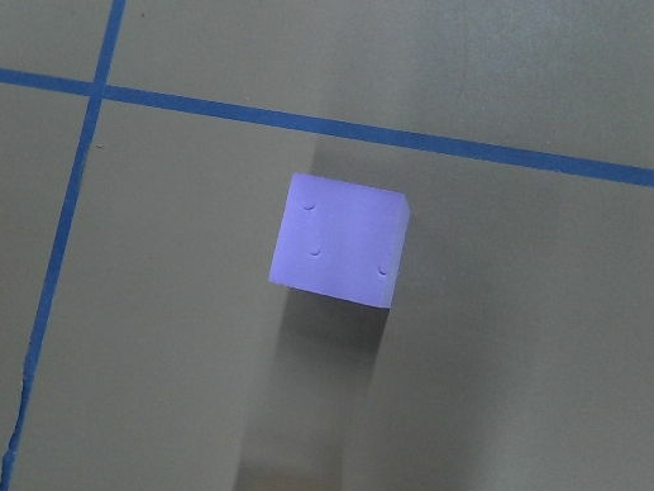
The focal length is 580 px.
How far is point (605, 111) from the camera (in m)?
0.342
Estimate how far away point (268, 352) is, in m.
0.365
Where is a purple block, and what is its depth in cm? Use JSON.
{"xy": [340, 239], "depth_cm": 30.2}
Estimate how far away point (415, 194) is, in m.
0.358
